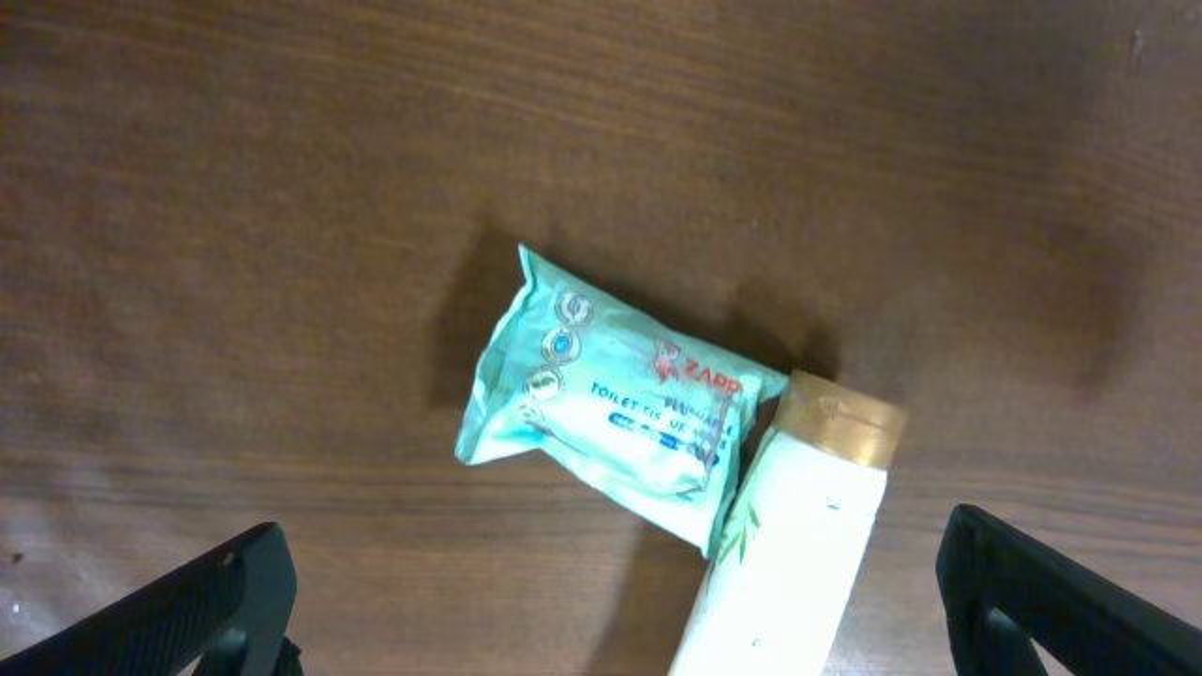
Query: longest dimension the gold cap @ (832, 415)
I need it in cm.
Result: 4.7 centimeters
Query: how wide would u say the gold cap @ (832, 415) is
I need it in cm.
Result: 2.5 centimeters
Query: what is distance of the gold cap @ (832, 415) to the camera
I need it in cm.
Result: 23.3 centimeters
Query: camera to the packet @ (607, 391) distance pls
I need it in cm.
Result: 22.1 centimeters
